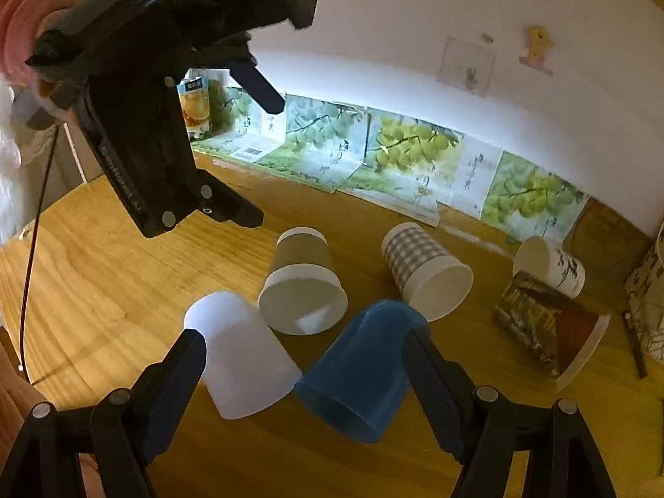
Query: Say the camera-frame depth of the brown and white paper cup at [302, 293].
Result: I'd estimate 246 millimetres.
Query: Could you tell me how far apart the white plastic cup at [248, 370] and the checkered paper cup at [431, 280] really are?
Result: About 161 millimetres apart.
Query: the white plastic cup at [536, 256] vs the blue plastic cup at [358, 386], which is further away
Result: Farther: the white plastic cup
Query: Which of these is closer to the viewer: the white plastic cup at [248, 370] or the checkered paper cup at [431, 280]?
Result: The closer one is the white plastic cup.
